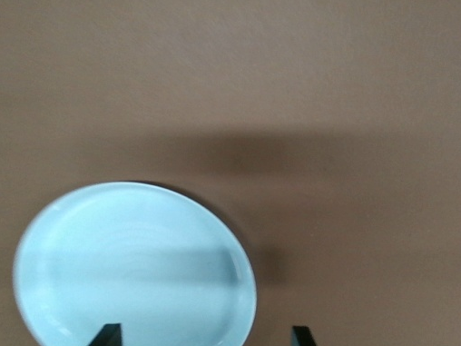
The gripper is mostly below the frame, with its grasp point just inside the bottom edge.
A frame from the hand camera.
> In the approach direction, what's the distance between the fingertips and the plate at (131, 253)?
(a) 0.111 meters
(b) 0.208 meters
(a) 0.111 meters
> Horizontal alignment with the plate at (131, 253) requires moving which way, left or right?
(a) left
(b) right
(a) left
